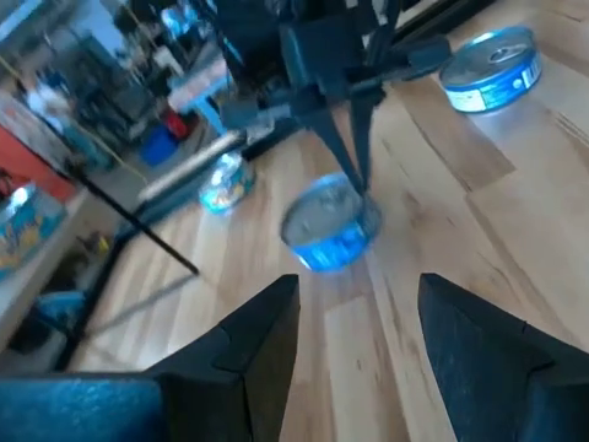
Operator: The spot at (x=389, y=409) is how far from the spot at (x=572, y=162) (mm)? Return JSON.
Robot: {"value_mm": 202}
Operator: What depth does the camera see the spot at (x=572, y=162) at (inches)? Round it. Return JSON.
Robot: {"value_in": 10}
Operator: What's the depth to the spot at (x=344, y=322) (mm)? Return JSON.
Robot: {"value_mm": 285}
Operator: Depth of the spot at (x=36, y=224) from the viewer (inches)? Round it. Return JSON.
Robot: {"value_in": 13}
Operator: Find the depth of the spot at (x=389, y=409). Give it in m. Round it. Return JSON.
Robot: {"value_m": 0.22}
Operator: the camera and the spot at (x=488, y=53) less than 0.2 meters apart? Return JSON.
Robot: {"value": false}
